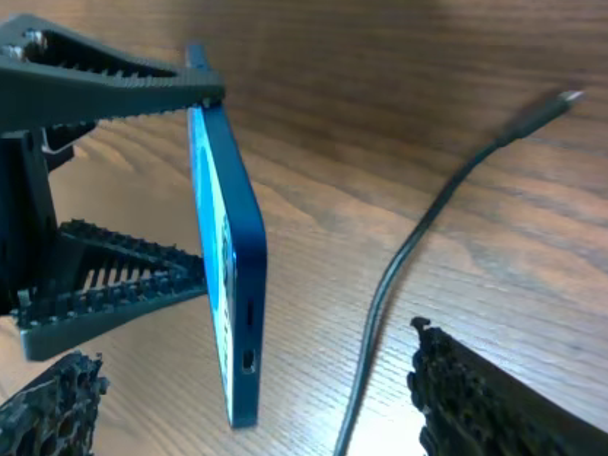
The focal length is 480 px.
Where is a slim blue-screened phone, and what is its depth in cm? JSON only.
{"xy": [231, 222], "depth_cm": 9.8}
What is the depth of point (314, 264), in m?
0.26
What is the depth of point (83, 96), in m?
0.13
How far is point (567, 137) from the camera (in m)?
0.20
